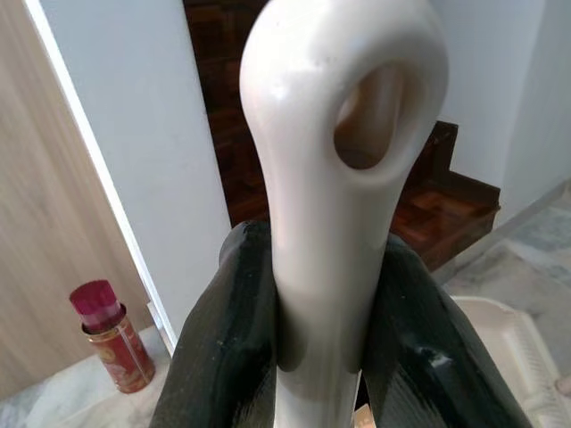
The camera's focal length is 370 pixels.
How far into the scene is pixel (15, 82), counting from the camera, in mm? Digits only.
751
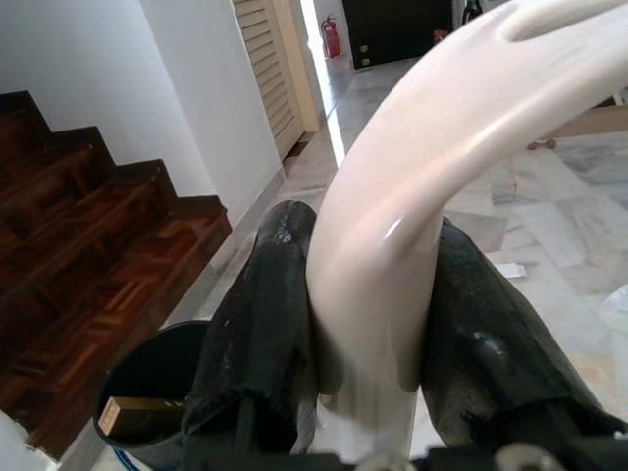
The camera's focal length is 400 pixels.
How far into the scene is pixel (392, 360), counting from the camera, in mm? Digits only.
65
